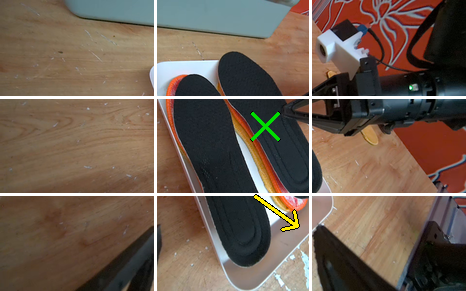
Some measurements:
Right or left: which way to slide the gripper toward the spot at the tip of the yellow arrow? Right
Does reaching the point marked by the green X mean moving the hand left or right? Right
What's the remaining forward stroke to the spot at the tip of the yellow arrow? Approx. 0.089 m
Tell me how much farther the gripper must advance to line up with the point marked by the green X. Approx. 0.174 m
